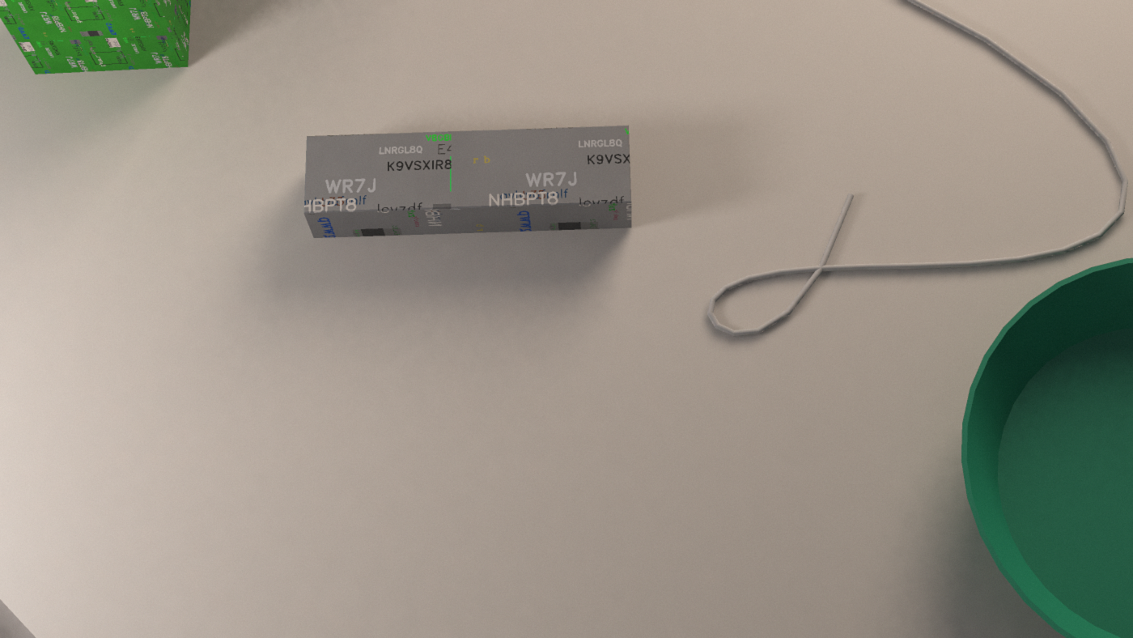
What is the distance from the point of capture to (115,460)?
41.30 inches

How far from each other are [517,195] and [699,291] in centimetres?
12.1

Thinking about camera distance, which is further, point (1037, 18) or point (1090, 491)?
point (1037, 18)

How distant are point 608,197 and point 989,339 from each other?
0.770 feet

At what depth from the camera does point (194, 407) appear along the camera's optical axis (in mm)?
1059

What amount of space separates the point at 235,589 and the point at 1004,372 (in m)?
0.445

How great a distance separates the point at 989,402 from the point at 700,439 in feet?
0.531

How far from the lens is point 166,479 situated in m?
1.044

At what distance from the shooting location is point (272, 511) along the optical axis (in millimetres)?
1035

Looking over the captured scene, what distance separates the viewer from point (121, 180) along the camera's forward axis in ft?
3.654

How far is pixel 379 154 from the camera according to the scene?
107.3 centimetres

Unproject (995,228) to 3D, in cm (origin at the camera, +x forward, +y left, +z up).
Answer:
(108.3, -25.3, 5.3)

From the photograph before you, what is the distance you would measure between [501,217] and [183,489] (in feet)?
0.788

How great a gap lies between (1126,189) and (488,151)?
37.8cm

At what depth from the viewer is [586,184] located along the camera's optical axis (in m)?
1.062

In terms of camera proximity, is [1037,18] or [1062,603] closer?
[1062,603]

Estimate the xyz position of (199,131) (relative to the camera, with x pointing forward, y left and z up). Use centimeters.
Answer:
(112.4, 22.5, 11.5)

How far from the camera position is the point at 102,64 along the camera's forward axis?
113.3 centimetres

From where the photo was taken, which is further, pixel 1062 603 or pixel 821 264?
pixel 821 264

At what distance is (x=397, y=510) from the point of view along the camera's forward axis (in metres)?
1.032

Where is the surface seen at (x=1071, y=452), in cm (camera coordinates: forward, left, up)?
(102.7, -28.3, -7.5)
